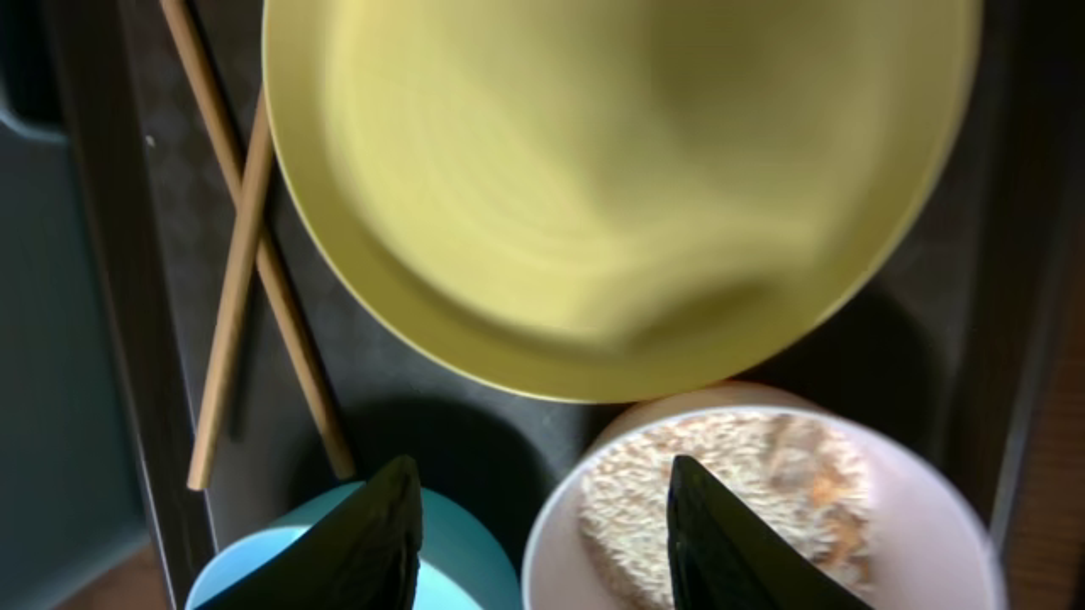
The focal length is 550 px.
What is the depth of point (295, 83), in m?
0.167
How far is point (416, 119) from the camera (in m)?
0.175
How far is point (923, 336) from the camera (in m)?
0.166
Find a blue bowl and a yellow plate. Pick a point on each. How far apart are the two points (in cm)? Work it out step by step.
Blue bowl: pixel (465, 575), depth ~ 17.0 cm
Yellow plate: pixel (612, 180), depth ~ 16.9 cm
Gap in the image plane ~ 13.1 cm
Depth gap = 17.0 - 16.9 = 0.1 cm
Distance = sqrt(gap in the image plane**2 + depth gap**2) = sqrt(13.1**2 + 0.1**2) = 13.1 cm
